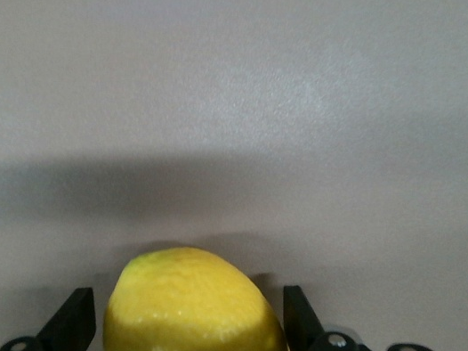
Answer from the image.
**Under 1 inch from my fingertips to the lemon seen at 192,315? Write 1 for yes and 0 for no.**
0

